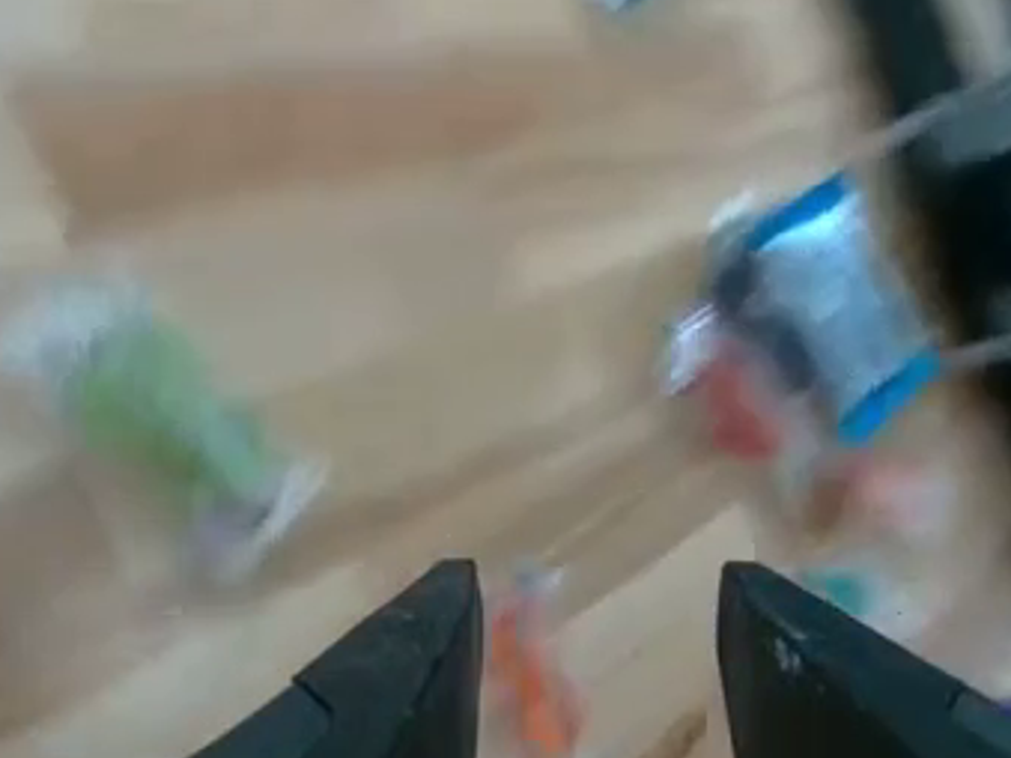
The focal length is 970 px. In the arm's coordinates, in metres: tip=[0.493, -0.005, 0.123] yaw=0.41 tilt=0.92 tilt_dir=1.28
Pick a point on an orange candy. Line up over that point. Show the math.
Orange candy: at (532, 681)
Where the gripper would land: (188, 676)
Offset right in the image: about 0.092 m
Offset up in the image: about 0.003 m
Image right, in the arm's axes = (cos(yaw), sin(yaw)) = (cos(0.41), sin(0.41)) = (0.917, 0.399)
Image up, in the arm's axes = (-sin(yaw), cos(yaw)) = (-0.399, 0.917)
Move = offset right * image right + offset up * image up = 0.092 * (0.917, 0.399) + 0.003 * (-0.399, 0.917) = (0.083, 0.039) m
Target = tip + move = (0.493, -0.005) + (0.083, 0.039) = (0.576, 0.034) m
Distance to move = sqrt(0.083^2 + 0.039^2) = 0.092 m
Lined up to begin with (within 0.02 m)? 0.092 >= 0.02, so no
